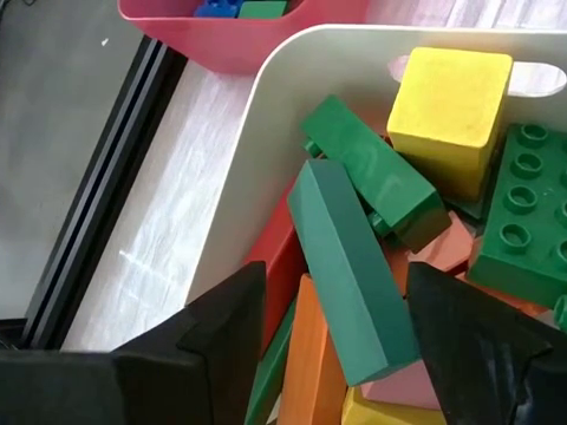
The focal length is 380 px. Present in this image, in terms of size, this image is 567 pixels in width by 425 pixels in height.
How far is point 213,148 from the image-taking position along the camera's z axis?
25.6 cm

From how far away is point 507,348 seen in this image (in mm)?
60

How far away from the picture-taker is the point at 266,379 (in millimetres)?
155

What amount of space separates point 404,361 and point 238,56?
186 mm

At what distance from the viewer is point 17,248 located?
69.28 inches

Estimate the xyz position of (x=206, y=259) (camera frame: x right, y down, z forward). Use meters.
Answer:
(-0.029, 0.017, 0.143)

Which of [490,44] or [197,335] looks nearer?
[197,335]

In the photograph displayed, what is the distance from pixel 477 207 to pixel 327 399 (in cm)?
9.5

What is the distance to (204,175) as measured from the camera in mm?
254

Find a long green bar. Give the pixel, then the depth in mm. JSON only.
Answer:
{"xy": [354, 272], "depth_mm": 115}

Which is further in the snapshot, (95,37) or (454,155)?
(95,37)

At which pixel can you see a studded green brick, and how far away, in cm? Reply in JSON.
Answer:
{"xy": [539, 217], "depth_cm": 12.1}

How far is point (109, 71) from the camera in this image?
5.638ft

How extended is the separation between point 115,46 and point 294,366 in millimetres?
1936

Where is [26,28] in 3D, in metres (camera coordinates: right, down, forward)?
(-1.405, -1.005, 2.112)

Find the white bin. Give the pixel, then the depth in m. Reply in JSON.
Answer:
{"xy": [301, 59], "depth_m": 0.146}

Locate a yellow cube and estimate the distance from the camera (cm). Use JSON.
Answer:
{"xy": [450, 112], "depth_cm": 11.3}

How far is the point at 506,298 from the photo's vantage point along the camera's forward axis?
0.130 meters

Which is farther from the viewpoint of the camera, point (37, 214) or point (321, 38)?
point (37, 214)

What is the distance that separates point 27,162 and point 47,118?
23.3 cm

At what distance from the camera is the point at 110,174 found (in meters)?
0.271
